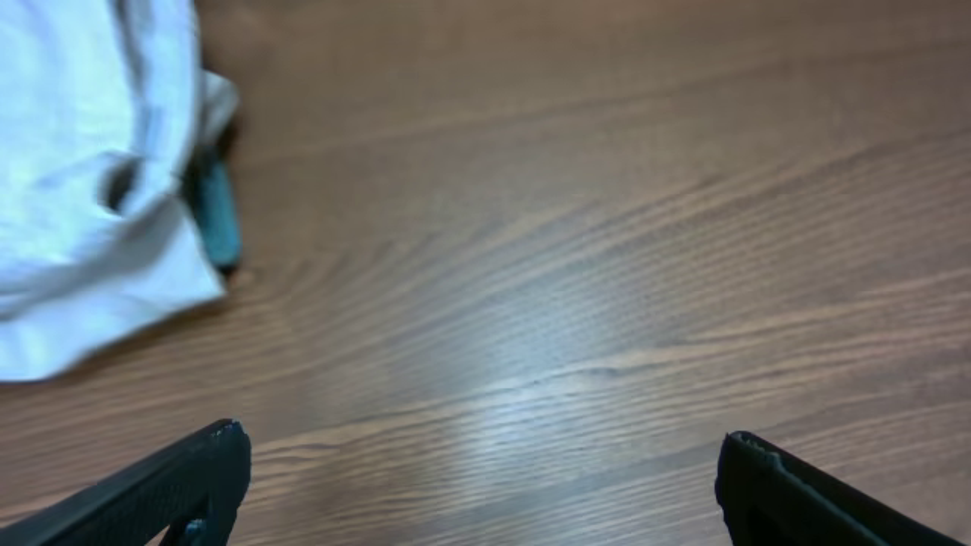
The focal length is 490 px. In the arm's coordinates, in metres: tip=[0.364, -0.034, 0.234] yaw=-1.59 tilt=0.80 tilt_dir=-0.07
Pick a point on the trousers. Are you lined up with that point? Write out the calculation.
Trousers: pixel (76, 181)
Where the gripper would land if lowered vertically: (464, 450)
Error right in the picture ≈ -0.211 m
Error up in the picture ≈ 0.131 m
Picture right, in the arm's axes = (cos(yaw), sin(yaw)) = (cos(-1.59), sin(-1.59)) = (-0.019, -1.000)
Picture up, in the arm's axes = (-sin(yaw), cos(yaw)) = (1.000, -0.019)
Move = error right * picture right + error up * picture up = -0.211 * (-0.019, -1.000) + 0.131 * (1.000, -0.019) = (0.135, 0.209) m
Target = tip + move = (0.364, -0.034) + (0.135, 0.209) = (0.499, 0.175) m
Length of the move = sqrt(0.135^2 + 0.209^2) = 0.249 m
Lined up (within 0.02 m)? 0.249 >= 0.02, so no
